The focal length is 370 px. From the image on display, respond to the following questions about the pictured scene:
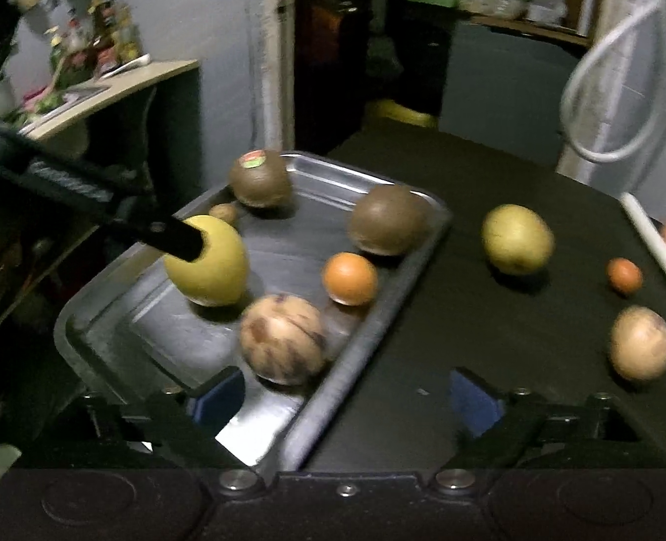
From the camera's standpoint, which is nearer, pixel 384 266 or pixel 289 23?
pixel 384 266

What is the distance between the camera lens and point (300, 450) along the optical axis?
170 millimetres

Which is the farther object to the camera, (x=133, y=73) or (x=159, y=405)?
(x=133, y=73)

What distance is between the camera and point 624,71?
1.450 ft

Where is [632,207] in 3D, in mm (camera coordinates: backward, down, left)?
(-351, -85, -377)

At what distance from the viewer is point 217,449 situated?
0.220 ft

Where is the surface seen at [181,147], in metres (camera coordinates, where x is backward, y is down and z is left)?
(-1.081, -0.399, 0.491)

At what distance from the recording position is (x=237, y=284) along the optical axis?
0.771 ft

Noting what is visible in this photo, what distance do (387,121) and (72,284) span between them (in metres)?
1.180

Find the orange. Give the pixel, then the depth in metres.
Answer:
(349,278), 0.236 metres

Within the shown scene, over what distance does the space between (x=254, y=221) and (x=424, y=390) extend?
0.206 metres

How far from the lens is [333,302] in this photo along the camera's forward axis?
259 mm

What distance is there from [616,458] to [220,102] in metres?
1.064

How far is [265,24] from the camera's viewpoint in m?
0.723

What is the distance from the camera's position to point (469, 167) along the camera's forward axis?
0.413m

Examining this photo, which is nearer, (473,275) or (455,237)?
(473,275)

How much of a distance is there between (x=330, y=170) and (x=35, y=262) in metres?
0.946

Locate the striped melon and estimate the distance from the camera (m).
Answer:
(283, 344), 0.185 m

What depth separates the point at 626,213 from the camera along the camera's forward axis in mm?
372
